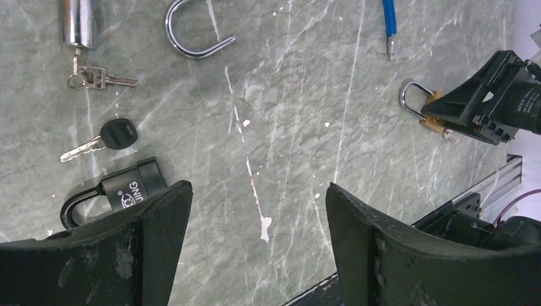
Prompt: If a rail moved the gripper sideways until it reached the key @ (98, 79), would it carry the gripper left or right in the camera image?
Response: left

Prompt: Say someone nudges the key @ (98, 79) straight away from the middle of the picture. Would it slide left or right?
Response: left

